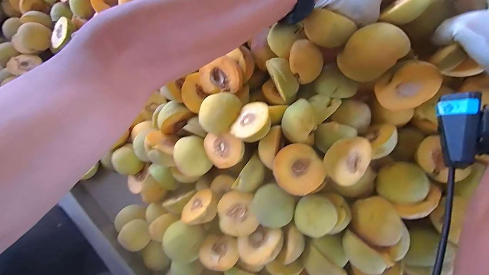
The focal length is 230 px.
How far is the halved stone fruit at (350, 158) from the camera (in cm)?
27.8
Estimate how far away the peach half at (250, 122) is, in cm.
30.9
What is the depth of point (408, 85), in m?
0.263
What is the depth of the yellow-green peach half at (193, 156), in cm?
35.7
